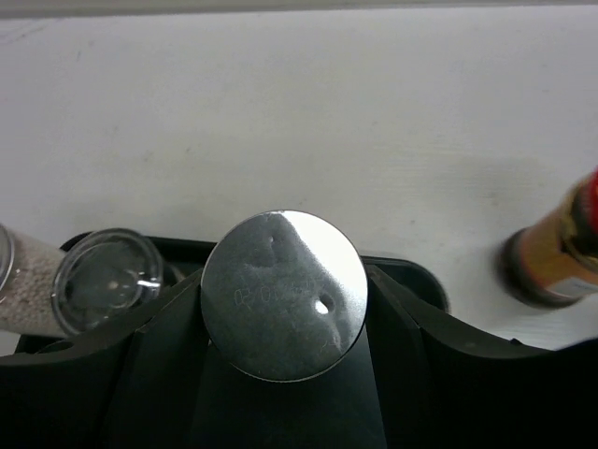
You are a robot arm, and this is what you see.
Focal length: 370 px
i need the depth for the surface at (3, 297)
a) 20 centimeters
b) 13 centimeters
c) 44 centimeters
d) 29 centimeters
a
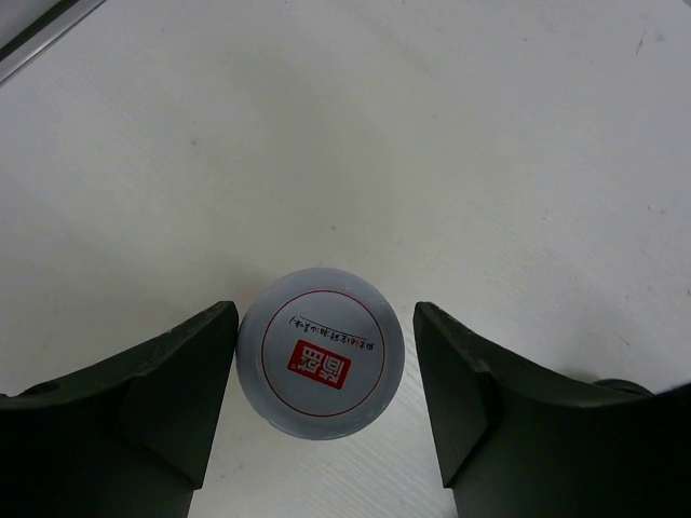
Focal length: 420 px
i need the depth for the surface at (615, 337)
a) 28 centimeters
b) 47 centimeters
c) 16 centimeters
a
